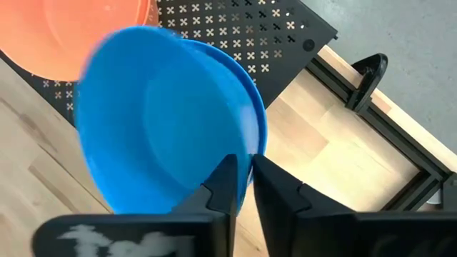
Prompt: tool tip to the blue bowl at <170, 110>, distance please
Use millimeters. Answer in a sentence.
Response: The separation between the fingertips and the blue bowl at <170, 110> measures 77 millimeters.

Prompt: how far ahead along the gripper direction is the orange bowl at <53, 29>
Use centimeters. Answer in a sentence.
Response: The fingertips would draw level with the orange bowl at <53, 29> after a forward move of 11.0 centimeters.

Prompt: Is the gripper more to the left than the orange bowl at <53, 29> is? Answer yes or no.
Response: no

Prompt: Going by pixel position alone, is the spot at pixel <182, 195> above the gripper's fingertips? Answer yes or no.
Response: No.

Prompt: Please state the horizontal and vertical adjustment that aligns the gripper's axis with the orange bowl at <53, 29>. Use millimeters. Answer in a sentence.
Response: The gripper should go 155 millimeters to the left and 65 millimeters up.

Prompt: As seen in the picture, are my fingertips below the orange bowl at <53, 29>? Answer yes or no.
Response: Yes.

